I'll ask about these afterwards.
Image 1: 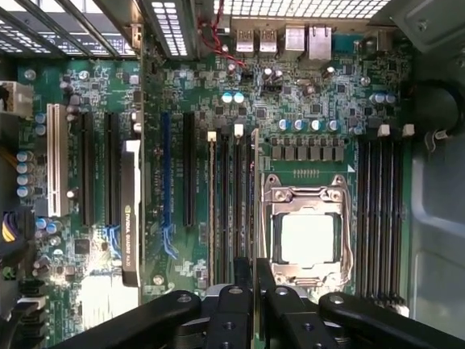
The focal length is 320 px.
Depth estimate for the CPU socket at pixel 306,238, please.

~258 mm

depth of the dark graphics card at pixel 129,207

~187 mm

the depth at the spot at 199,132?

~256 mm

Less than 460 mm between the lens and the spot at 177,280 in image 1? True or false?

true

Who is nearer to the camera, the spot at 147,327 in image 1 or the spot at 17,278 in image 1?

the spot at 147,327 in image 1

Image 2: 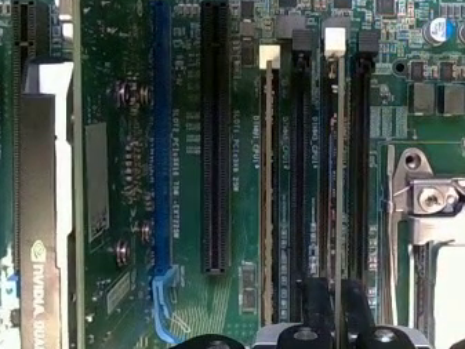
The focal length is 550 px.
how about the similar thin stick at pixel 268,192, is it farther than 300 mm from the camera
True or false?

false

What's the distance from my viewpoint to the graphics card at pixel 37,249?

~124 mm

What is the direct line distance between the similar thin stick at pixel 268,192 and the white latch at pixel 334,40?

~55 mm

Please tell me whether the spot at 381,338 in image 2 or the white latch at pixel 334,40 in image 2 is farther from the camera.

the white latch at pixel 334,40 in image 2

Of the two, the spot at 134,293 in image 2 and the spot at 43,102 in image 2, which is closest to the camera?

the spot at 43,102 in image 2

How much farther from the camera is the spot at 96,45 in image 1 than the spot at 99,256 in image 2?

95 mm

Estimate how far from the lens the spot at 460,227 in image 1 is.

~221 mm

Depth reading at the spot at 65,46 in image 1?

~223 mm

